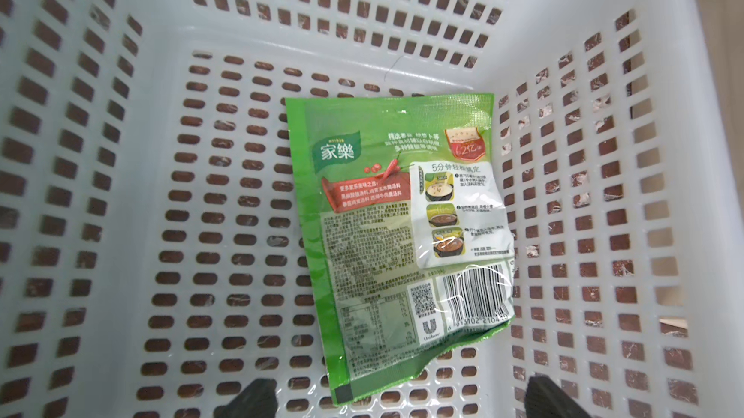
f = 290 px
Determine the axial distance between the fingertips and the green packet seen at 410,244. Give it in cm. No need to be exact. about 7 cm
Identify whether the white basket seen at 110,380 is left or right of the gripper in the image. left
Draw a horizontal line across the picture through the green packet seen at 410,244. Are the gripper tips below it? yes
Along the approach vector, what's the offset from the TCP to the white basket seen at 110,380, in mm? about 19 mm
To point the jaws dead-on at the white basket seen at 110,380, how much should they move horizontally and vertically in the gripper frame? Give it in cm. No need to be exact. left 12 cm, then down 2 cm
